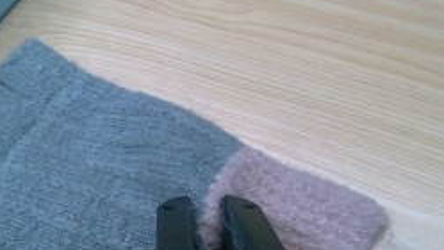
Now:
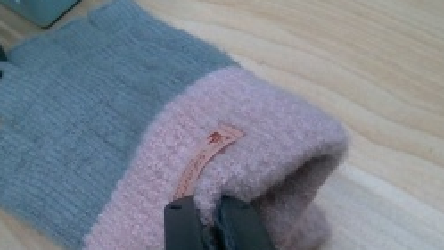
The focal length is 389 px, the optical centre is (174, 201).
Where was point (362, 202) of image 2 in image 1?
hidden
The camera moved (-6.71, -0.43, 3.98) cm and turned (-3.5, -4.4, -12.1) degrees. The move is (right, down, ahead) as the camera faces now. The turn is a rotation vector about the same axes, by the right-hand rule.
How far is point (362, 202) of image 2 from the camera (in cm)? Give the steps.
Match in image 1: hidden, so can't triangulate
Depth ≈ 16.6 cm
